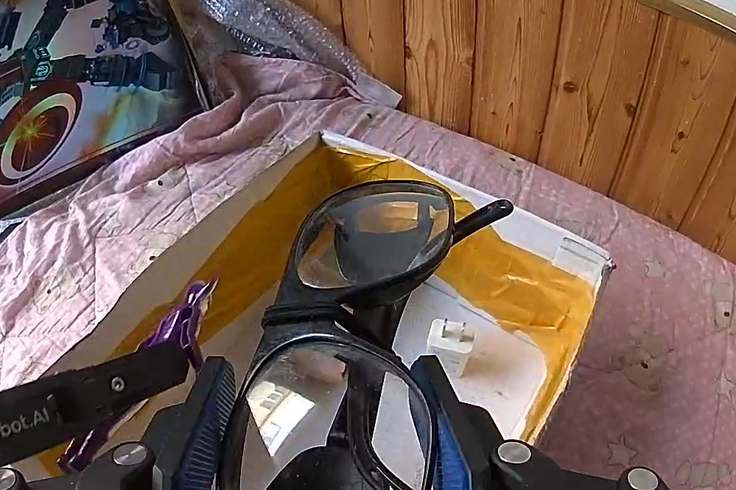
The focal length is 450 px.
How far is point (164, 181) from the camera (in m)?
0.502
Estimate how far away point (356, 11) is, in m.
0.498
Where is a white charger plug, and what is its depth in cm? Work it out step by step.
Position in the image: (449, 343)
Opposite edges: (426, 342), (470, 354)
Apparent span = sqrt((470 - 426)^2 + (354 - 342)^2) = 46 px
Real span: about 3.1 cm
Distance from the camera = focal length * real span / apparent span = 450 * 3.1 / 46 = 30.3 cm
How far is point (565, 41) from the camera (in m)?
0.350
